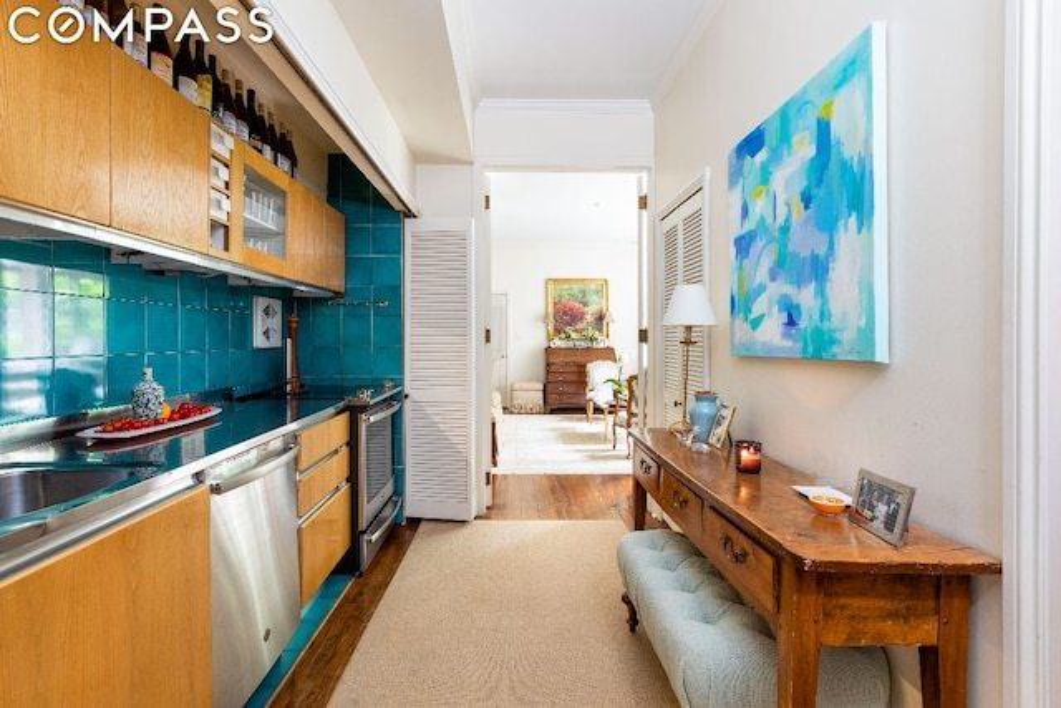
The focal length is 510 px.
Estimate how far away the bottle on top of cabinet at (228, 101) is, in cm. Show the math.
Endpoints: (224, 69), (229, 131)
Actual size ≈ 25.9 cm
Size in pixels = sqrt((229 - 224)^2 + (131 - 69)^2) = 62 px
Depth = focal length * actual size / size in pixels = 510 * 25.9 / 62 = 213.0 cm
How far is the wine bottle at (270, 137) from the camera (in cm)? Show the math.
Endpoints: (271, 110), (270, 161)
Actual size ≈ 24.9 cm
Size in pixels = sqrt((271 - 270)^2 + (161 - 110)^2) = 51 px
Depth = focal length * actual size / size in pixels = 510 * 24.9 / 51 = 249.0 cm
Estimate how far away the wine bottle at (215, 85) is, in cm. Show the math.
Endpoints: (216, 56), (221, 123)
Actual size ≈ 26.5 cm
Size in pixels = sqrt((221 - 216)^2 + (123 - 56)^2) = 67 px
Depth = focal length * actual size / size in pixels = 510 * 26.5 / 67 = 201.7 cm
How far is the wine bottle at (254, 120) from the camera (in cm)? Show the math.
Endpoints: (251, 88), (256, 150)
Actual size ≈ 28.3 cm
Size in pixels = sqrt((256 - 251)^2 + (150 - 88)^2) = 62 px
Depth = focal length * actual size / size in pixels = 510 * 28.3 / 62 = 232.8 cm
